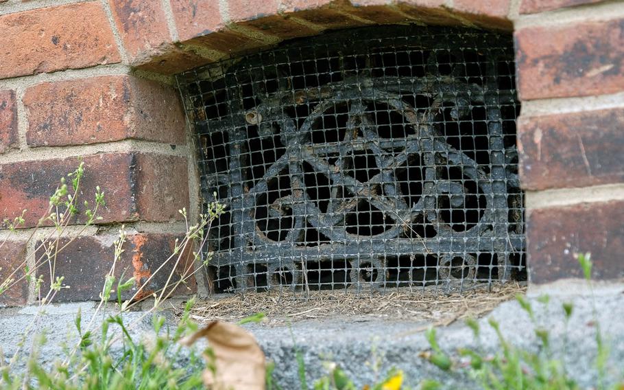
From this photo, how wide is the vent frame?
29.4 cm

